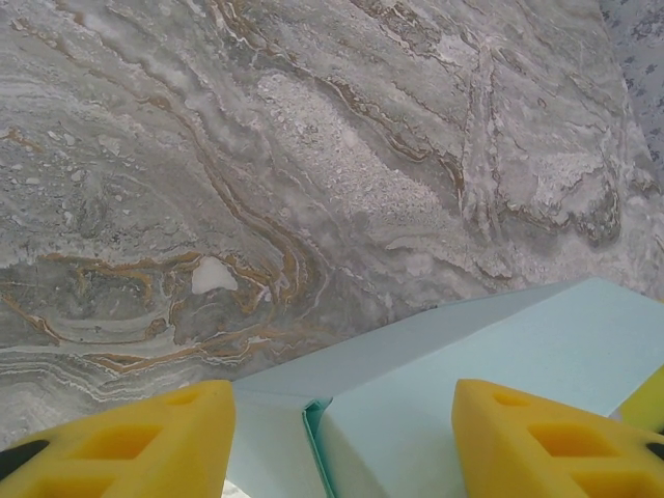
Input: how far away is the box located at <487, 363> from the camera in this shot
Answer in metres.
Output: 0.127
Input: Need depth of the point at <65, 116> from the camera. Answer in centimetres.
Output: 17.8
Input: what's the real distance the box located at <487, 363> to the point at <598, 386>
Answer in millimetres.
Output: 35
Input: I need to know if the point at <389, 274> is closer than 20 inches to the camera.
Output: Yes.
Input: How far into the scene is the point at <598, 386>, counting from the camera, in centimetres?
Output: 12.5
